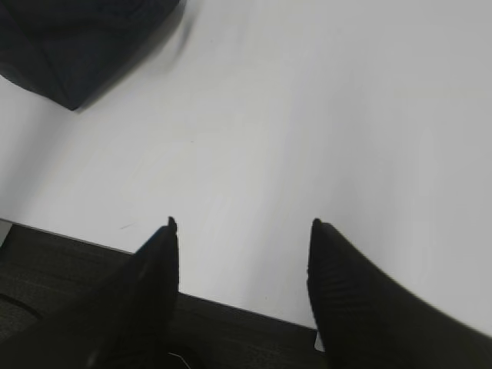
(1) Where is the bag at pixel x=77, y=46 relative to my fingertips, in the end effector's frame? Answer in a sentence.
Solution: In the gripper's frame, the offset from the fingertips to the bag at pixel x=77, y=46 is 163 mm to the left, 28 mm up and 308 mm forward.
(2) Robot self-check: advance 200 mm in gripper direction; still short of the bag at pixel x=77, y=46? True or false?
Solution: true
